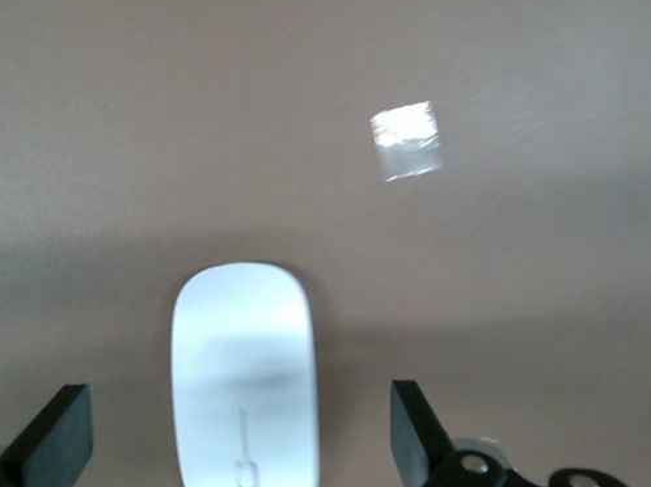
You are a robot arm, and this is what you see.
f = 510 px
Teleop check — nudging the hand 10 cm forward, would it still be short of the mouse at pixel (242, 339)?
No.
From the jaws, how far left or right is the mouse? [centimetres] Positive means right.
-0.4
